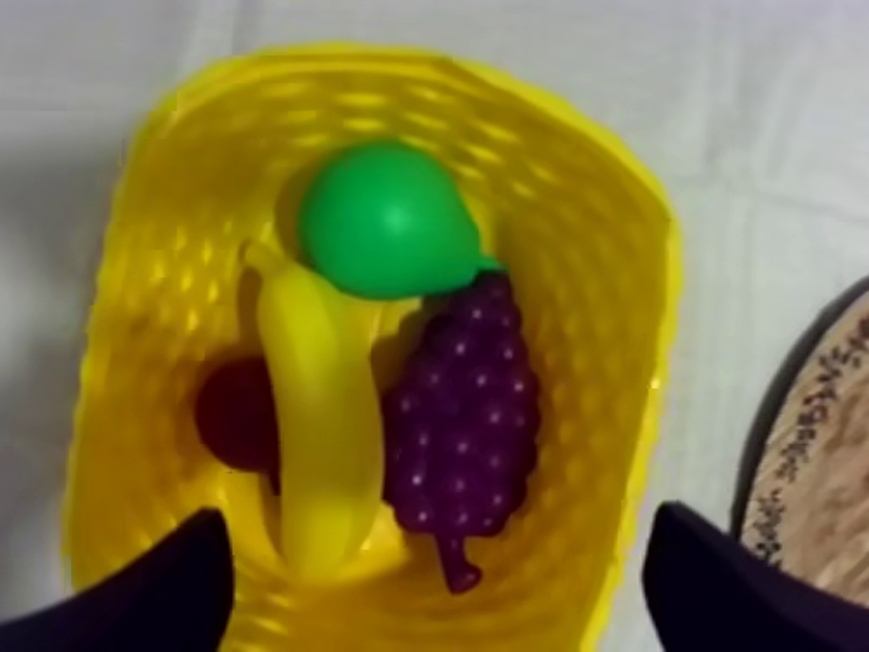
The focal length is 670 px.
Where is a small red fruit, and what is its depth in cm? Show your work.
Position in the image: (236, 418)
Edges: (228, 364), (241, 469)
Apparent size = sqrt((241 - 228)^2 + (469 - 364)^2) = 106 px
Real size ≈ 4.6 cm
Distance from the camera = focal length * real size / apparent size = 670 * 4.6 / 106 = 29.1 cm
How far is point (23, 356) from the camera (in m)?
0.31
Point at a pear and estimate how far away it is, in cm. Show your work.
Position in the image: (387, 217)
Edges: (307, 266), (458, 190)
Apparent size = sqrt((458 - 307)^2 + (266 - 190)^2) = 169 px
Real size ≈ 6.9 cm
Distance from the camera = focal length * real size / apparent size = 670 * 6.9 / 169 = 27.4 cm
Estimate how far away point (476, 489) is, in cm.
27.1
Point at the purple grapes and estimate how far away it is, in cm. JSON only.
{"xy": [465, 425], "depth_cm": 27.1}
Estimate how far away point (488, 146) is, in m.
0.25
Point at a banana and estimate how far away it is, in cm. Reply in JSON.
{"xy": [318, 418], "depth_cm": 24.6}
